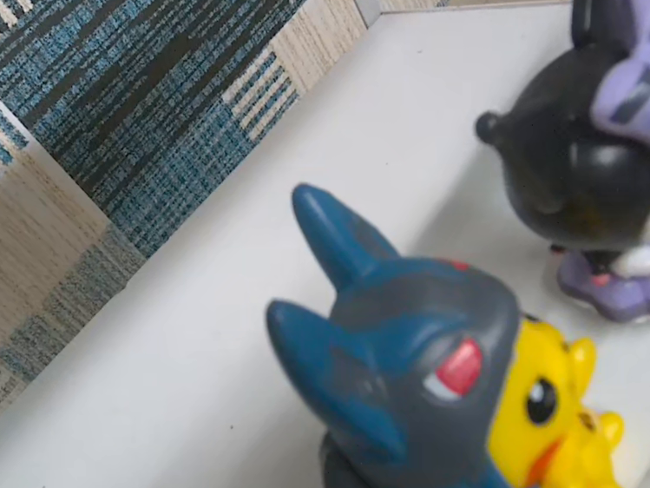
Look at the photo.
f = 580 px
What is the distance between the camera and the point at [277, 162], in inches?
Somewhere near 9.9 in.
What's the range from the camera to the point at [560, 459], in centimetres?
8.4 cm from the camera.
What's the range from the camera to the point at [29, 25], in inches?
The point at [29, 25] sits about 15.5 in away.
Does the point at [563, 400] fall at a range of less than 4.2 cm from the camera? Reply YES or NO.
NO.
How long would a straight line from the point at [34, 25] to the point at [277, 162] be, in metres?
My estimate is 0.261 m.
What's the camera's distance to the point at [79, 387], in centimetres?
Depth: 21.3 cm.
